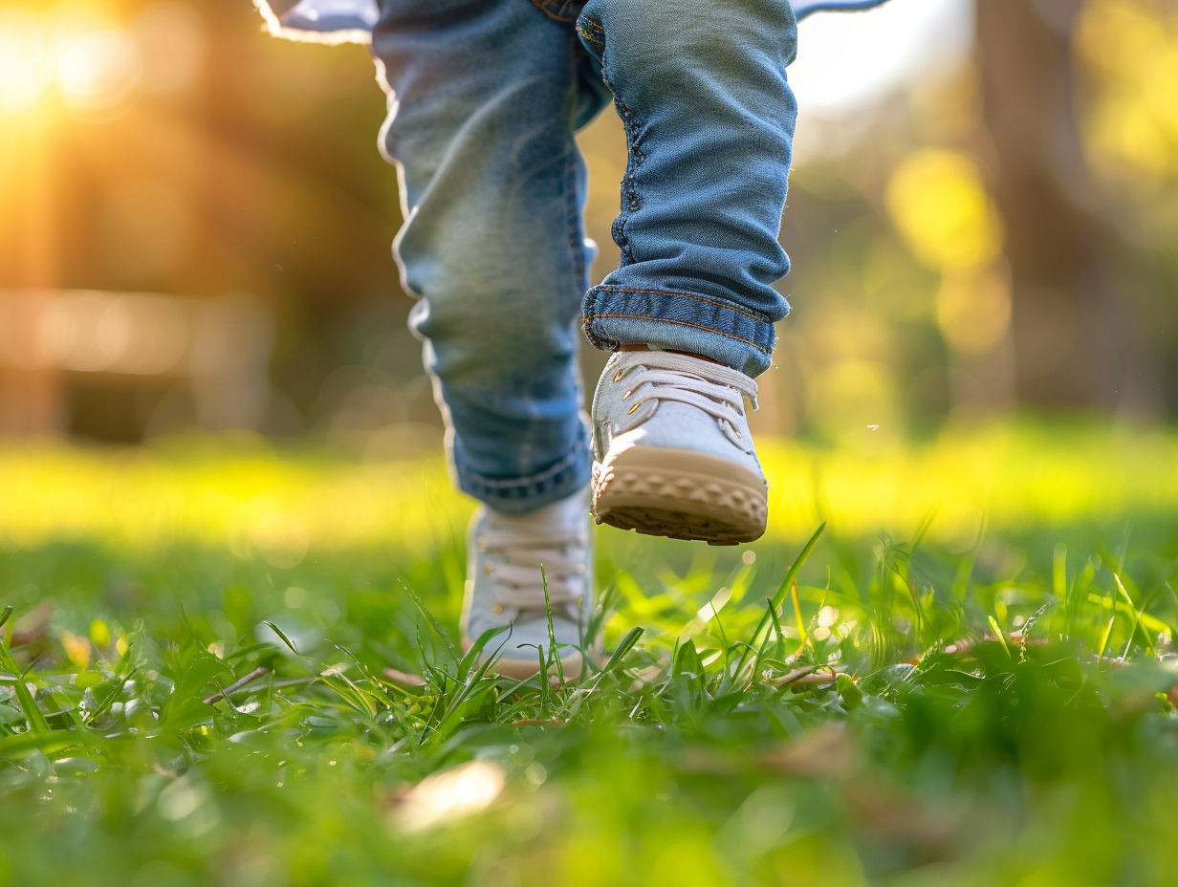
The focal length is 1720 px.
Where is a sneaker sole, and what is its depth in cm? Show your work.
Location: (680, 496)
Edges: (593, 485), (767, 508)
Size in pixels = √((767 - 593)² + (508 - 485)²) = 176 px
Real size ≈ 6.9 cm
Distance from the camera = focal length × real size / size in pixels = 1720 × 6.9 / 176 = 67.4 cm
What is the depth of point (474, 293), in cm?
82.8
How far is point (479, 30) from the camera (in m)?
0.81
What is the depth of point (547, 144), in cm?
82.7
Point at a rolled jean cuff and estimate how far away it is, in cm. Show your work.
Location: (680, 325)
Edges: (583, 307), (774, 342)
Size in pixels = √((774 - 583)² + (342 - 307)²) = 194 px
Real size ≈ 8.1 cm
Distance from the camera = focal length × real size / size in pixels = 1720 × 8.1 / 194 = 71.8 cm
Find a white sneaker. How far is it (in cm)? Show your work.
Location: (675, 450)
Edges: (623, 351), (727, 544)
Size in pixels = √((727 - 623)² + (544 - 351)²) = 219 px
Real size ≈ 8.8 cm
Distance from the camera = focal length × real size / size in pixels = 1720 × 8.8 / 219 = 69.1 cm
